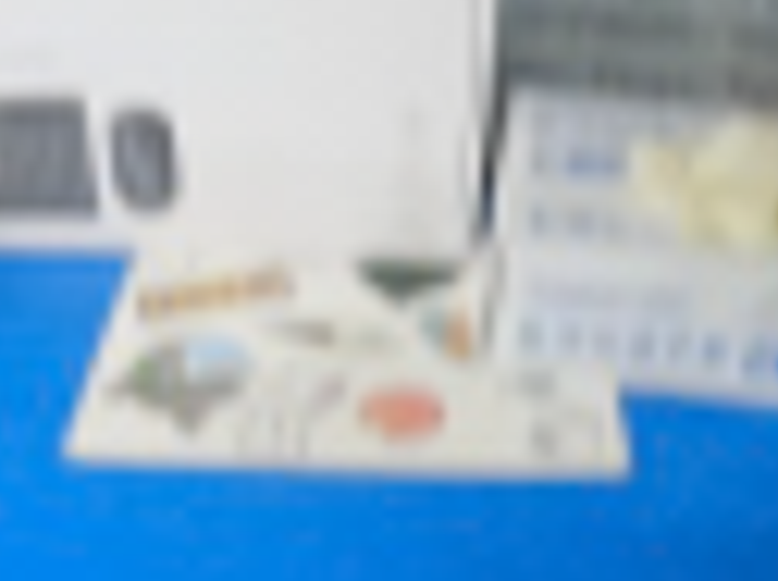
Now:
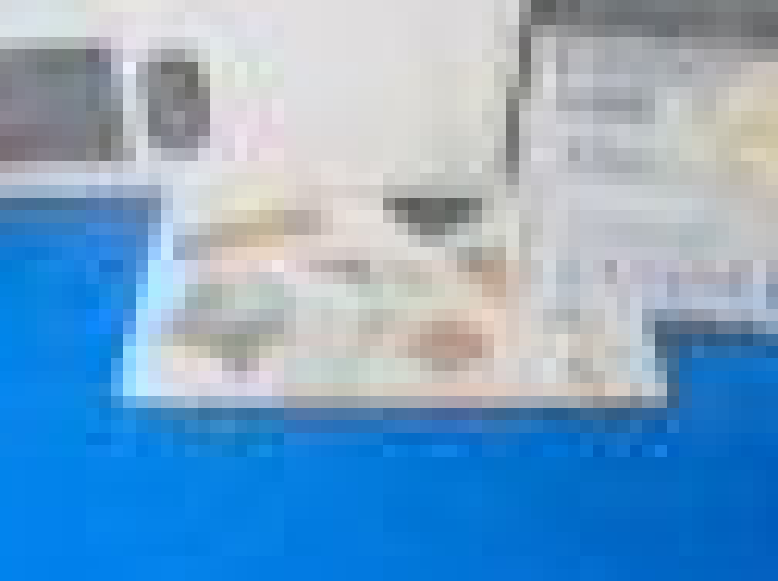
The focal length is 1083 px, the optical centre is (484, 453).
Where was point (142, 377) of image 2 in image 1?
[91, 435]
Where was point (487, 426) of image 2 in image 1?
[441, 496]
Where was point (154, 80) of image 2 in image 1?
[124, 136]
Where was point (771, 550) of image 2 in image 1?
out of view
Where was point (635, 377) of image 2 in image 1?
[599, 449]
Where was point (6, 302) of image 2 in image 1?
out of view
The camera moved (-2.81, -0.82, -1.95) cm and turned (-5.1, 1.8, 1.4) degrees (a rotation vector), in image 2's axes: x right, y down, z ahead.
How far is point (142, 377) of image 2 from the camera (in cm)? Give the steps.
Match in image 1: (91, 435)
Lens distortion: too large to triangulate
Depth by eye: about 40.3 cm
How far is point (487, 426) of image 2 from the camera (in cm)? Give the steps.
Match in image 1: (441, 496)
Lens distortion: small
Without the rotation = (441, 496) rotated by (5.1, -1.8, -1.4) degrees = (407, 401)
Disparity in x = 407 - 487 = -80 px
Pixels from centre = 407 - 484 = -77 px
Depth = (focal length * move right - pixels from centre * move ahead) / disparity = (1083 * (-2.81) - (-77) * (-1.95)) / (-80) = (-3043.23 - 150.15) / (-80) = -3193.38 / (-80) = 39.9 cm
